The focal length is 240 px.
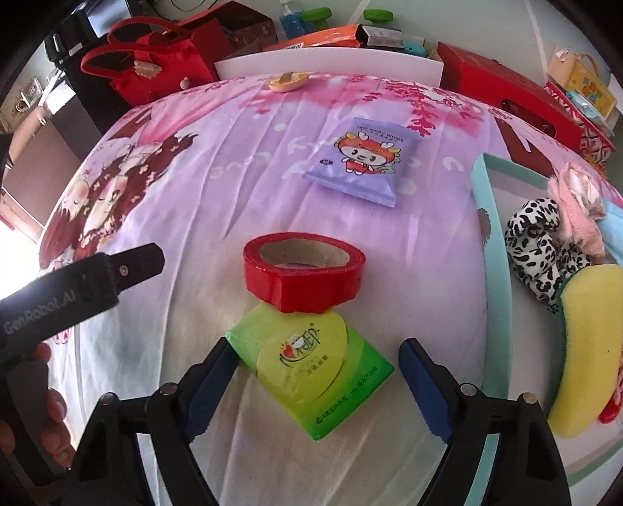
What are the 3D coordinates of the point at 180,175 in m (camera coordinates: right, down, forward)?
(-0.126, -0.093, 0.185)

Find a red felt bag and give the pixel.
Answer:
(155, 65)

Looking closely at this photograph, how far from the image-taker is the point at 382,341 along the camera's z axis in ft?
0.380

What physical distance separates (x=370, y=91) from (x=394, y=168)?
17.7cm

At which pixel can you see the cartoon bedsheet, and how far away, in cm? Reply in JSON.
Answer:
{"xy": [233, 187], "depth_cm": 16.9}

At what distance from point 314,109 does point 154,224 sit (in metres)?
0.196

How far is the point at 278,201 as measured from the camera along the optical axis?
0.159 metres

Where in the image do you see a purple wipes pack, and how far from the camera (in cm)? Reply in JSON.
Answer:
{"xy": [366, 161], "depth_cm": 14.8}

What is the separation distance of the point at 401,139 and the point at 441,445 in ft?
0.708

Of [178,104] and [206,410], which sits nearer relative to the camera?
[206,410]

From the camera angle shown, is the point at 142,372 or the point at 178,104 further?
the point at 178,104

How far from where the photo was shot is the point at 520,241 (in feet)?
0.337

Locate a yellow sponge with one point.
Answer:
(584, 350)

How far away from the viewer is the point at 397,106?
0.208m

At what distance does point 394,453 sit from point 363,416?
2.8 cm

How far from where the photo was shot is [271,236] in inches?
4.98

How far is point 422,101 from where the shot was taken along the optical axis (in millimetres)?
214

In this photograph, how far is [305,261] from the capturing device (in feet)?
0.427

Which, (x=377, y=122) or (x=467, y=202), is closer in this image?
(x=467, y=202)

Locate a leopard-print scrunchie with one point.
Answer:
[534, 241]

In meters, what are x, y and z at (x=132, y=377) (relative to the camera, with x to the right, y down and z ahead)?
(-0.123, 0.069, 0.115)

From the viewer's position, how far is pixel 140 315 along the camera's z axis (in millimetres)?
132

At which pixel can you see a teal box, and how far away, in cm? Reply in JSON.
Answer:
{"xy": [490, 233], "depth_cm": 11.7}
